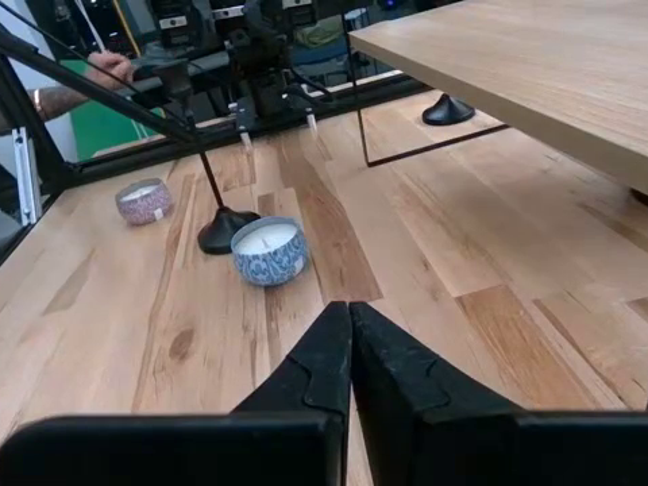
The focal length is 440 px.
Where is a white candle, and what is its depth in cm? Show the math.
Position in the image: (269, 236)
Endpoints: (236, 248), (296, 228)
Span in pixels = sqrt((296 - 236)^2 + (248 - 228)^2) = 63 px
Real span: about 5.3 cm
Depth = focal length * real span / span in pixels = 440 * 5.3 / 63 = 37.0 cm
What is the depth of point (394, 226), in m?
0.394
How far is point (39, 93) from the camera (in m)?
0.671
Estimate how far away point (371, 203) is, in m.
0.439
